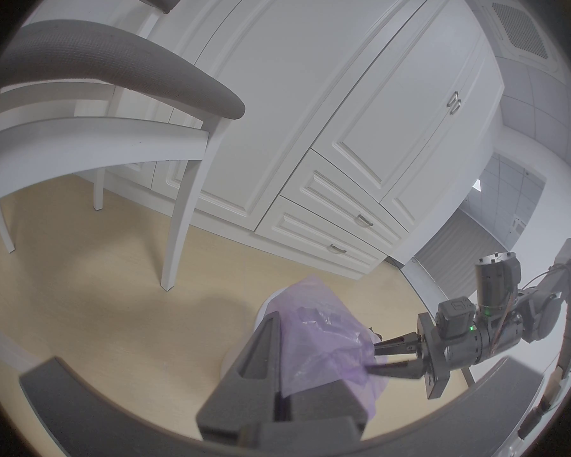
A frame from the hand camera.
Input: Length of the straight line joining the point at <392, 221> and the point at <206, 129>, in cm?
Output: 84.4cm
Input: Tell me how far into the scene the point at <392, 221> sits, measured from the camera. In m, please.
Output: 0.733m
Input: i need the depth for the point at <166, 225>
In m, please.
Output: 0.494m
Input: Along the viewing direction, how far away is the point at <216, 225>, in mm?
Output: 587mm
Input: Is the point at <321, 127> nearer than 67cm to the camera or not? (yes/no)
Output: Yes
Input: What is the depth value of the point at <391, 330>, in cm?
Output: 78.1cm
